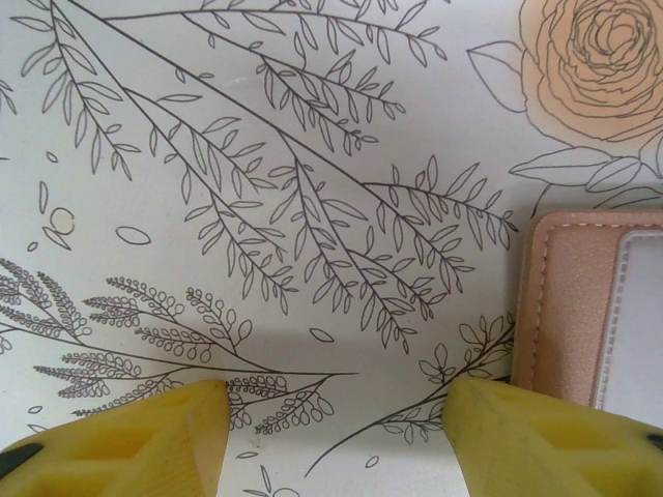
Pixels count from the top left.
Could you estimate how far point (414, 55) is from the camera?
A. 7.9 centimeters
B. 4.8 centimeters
A
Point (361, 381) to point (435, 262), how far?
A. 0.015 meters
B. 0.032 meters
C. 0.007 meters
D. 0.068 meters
B
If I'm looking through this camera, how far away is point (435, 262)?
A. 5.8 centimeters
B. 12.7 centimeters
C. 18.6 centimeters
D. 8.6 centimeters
D
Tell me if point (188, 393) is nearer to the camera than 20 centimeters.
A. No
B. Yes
B
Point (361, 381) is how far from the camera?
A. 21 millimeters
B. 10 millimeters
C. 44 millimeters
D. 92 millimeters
D
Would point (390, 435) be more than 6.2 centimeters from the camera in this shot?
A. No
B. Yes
B
